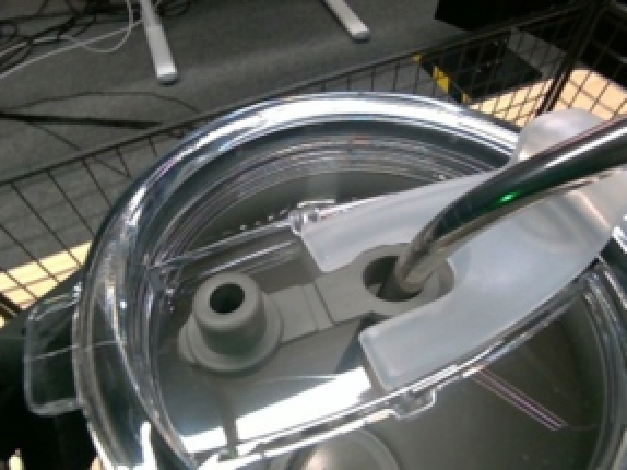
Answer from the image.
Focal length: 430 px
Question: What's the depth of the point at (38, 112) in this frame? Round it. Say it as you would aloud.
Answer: one hundred fifty-one centimetres

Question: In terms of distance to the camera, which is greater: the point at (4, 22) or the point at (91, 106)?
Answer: the point at (4, 22)

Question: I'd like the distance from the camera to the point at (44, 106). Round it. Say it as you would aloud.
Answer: one hundred fifty-three centimetres

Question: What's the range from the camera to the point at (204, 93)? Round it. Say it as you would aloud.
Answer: one hundred fifty-six centimetres

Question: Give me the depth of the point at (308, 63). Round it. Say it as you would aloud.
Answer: one hundred sixty-six centimetres

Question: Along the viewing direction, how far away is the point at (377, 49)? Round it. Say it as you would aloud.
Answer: one hundred seventy-one centimetres

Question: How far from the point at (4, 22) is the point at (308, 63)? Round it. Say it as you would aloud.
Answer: one hundred thirty-four centimetres

